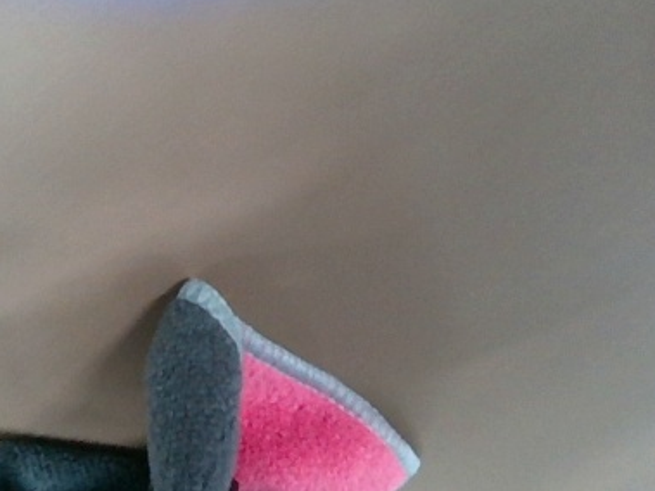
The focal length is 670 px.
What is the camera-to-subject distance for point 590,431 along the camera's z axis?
0.714 feet

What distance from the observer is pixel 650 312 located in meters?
0.198

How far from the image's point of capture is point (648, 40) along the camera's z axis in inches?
6.10

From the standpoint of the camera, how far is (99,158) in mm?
133

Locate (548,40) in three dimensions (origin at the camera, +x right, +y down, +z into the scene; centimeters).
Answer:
(4.6, -4.3, 14.8)

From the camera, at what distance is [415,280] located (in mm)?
170

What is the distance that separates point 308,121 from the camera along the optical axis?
14.2 cm

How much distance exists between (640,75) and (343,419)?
0.353 feet

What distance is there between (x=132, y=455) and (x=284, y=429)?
4.3cm

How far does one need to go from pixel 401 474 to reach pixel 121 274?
103mm

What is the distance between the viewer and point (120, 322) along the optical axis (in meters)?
0.153

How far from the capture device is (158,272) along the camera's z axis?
15.0cm

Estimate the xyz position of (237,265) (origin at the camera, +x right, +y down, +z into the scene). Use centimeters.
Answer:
(-2.1, 0.5, 15.4)

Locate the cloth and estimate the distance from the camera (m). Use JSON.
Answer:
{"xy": [196, 431], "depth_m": 0.132}

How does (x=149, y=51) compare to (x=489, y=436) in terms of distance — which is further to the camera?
(x=489, y=436)

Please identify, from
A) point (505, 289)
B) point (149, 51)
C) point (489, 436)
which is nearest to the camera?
point (149, 51)

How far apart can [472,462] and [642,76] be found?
0.120 m

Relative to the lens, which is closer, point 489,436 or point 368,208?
point 368,208
